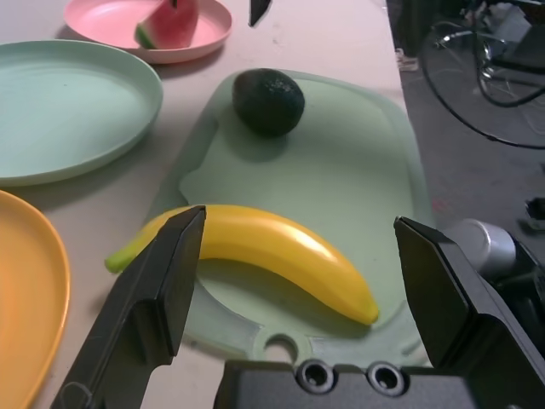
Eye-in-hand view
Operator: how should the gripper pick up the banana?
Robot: grip it gently around the middle
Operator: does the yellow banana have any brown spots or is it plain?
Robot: it's a plain, smooth yellow with no obvious brown spots.
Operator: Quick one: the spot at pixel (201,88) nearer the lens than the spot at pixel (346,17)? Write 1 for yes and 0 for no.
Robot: 1
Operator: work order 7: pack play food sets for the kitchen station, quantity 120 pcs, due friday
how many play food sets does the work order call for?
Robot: 120 pcs
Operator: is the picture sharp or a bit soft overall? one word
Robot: soft
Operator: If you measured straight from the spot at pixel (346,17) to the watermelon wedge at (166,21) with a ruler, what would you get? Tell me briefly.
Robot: It's about 30.3 cm.
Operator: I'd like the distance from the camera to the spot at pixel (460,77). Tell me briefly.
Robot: The spot at pixel (460,77) sits about 216.7 cm away.
